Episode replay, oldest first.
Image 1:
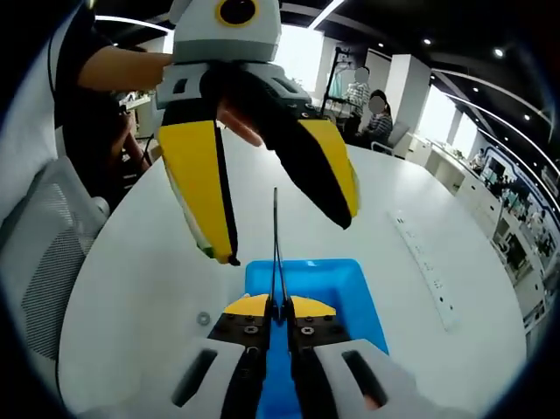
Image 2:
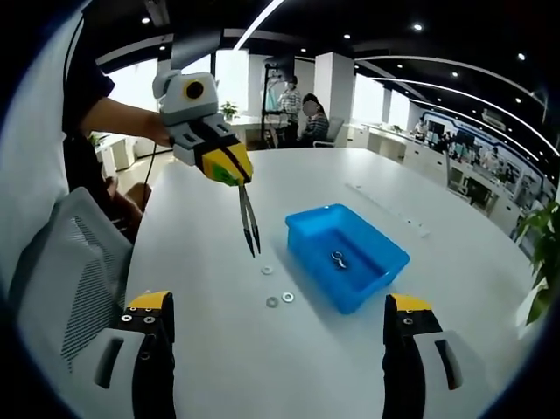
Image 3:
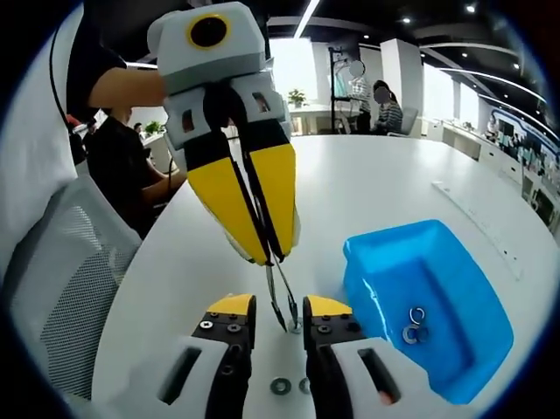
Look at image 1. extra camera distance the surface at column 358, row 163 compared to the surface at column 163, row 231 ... 0.319 m
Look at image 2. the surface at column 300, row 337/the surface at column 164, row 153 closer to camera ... the surface at column 300, row 337
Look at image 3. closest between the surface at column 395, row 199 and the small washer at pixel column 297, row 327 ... the small washer at pixel column 297, row 327
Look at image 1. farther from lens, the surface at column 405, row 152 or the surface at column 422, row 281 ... the surface at column 405, row 152
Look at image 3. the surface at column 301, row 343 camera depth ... 0.119 m
